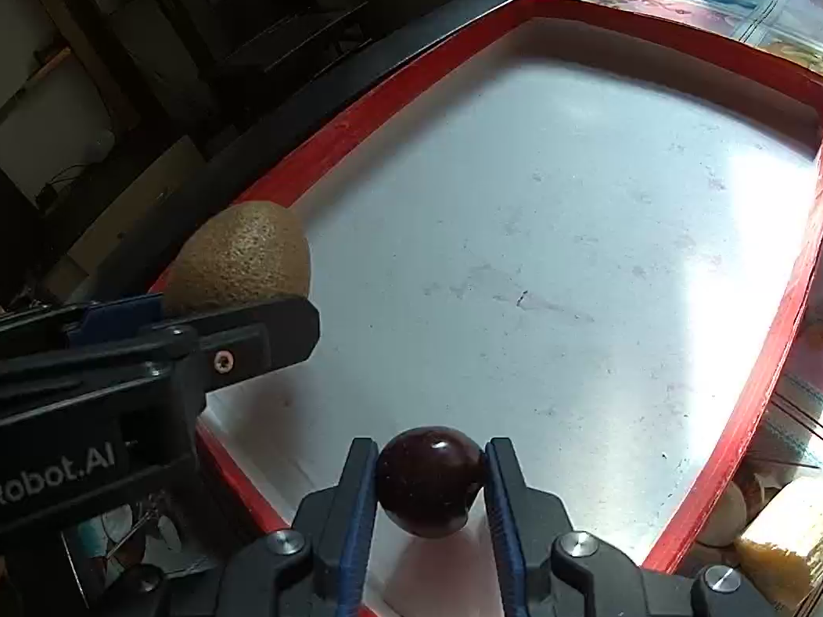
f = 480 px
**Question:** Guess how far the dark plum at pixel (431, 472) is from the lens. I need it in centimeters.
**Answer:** 10.9 cm

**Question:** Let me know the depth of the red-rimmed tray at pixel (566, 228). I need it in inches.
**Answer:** 6.9 in

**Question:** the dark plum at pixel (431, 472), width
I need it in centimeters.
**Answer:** 2.6 cm

